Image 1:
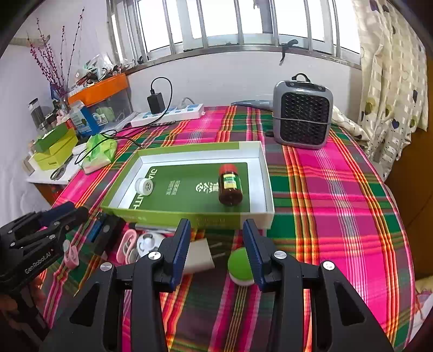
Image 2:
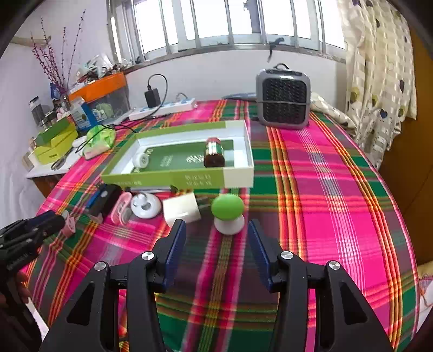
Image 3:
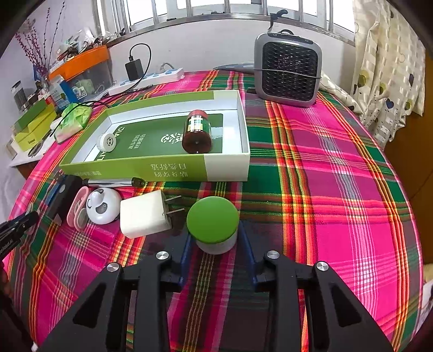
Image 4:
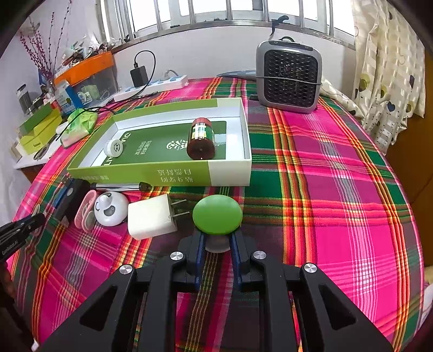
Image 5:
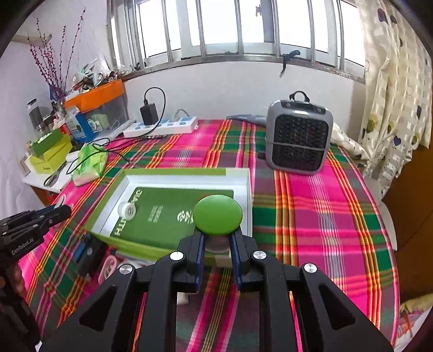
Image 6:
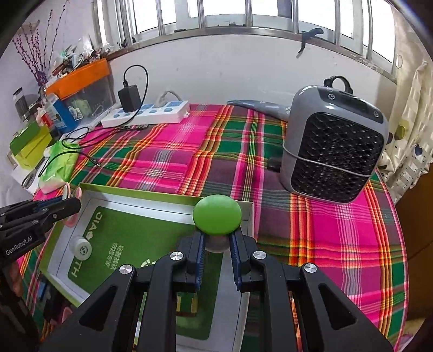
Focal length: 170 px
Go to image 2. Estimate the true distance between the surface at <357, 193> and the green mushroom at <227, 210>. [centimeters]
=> 19.7 centimetres
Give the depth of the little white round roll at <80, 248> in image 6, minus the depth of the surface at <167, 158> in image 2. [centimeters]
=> -16.2 centimetres
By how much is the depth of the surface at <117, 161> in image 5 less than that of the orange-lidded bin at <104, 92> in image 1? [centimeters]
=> 8.1 centimetres
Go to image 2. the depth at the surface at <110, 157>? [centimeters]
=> 34.5 centimetres
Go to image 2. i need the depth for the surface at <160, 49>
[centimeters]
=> 60.3 centimetres
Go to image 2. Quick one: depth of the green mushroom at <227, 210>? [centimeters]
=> 16.0 centimetres
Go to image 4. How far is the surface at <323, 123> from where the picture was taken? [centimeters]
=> 23.8 centimetres
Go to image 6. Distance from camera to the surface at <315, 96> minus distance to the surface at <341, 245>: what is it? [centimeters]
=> -2.9 centimetres
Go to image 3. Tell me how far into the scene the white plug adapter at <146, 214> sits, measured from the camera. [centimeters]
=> 11.9 centimetres
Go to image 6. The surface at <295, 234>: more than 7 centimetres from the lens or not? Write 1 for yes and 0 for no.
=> 1
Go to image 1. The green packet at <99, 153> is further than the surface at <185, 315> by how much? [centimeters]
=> 20.6 centimetres
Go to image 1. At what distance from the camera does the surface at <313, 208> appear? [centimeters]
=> 20.0 centimetres
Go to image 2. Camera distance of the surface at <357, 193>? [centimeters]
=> 17.9 centimetres
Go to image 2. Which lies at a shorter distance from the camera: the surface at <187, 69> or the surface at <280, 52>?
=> the surface at <280, 52>
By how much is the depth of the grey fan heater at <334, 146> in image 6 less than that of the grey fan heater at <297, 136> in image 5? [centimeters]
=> 11.4 centimetres
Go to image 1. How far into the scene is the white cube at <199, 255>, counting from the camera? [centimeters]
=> 15.9 centimetres
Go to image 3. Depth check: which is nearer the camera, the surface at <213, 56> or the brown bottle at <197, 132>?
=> the brown bottle at <197, 132>
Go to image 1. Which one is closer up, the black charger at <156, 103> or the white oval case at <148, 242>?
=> the white oval case
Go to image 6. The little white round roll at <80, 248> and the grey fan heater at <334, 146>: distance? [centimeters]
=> 28.6 centimetres
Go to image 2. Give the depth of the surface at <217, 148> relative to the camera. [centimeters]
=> 24.0 centimetres
